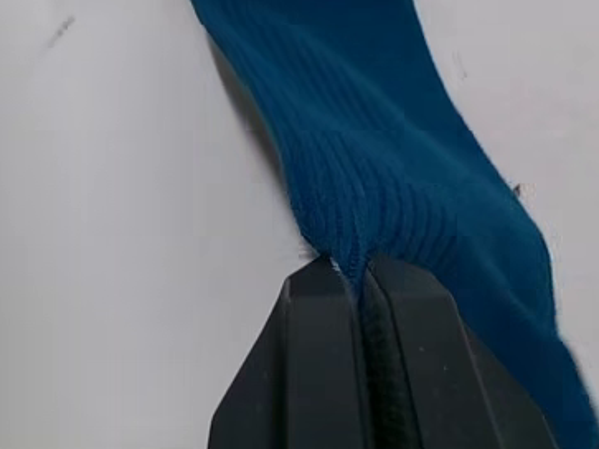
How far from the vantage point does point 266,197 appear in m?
0.173

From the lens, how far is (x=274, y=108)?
0.558 feet

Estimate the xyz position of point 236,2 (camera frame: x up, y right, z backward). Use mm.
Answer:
(69, -20, -199)

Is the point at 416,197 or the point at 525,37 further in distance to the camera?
the point at 525,37

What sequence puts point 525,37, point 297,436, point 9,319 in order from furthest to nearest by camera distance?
point 525,37 → point 9,319 → point 297,436

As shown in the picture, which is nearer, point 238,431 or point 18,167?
point 238,431

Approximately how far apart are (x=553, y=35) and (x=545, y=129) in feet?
0.132

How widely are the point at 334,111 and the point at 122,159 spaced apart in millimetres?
61

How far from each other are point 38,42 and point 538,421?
0.193m

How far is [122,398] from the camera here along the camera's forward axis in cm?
15.1

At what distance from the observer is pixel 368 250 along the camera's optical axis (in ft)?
0.393

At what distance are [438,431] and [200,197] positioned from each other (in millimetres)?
123

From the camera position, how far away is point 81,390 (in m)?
0.152

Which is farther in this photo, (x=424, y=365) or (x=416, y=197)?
(x=416, y=197)

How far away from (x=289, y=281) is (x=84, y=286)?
3.80 inches

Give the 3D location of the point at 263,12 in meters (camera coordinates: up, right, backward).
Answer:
(0.065, -0.011, -0.195)

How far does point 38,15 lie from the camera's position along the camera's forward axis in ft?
0.690

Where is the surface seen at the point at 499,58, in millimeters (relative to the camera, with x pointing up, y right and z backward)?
(52, 63, -203)

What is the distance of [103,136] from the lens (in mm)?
186

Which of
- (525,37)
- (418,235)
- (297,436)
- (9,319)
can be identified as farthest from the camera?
(525,37)

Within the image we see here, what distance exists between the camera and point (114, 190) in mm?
177

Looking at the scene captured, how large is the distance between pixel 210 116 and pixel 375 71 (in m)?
0.050

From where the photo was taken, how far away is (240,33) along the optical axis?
0.192 meters
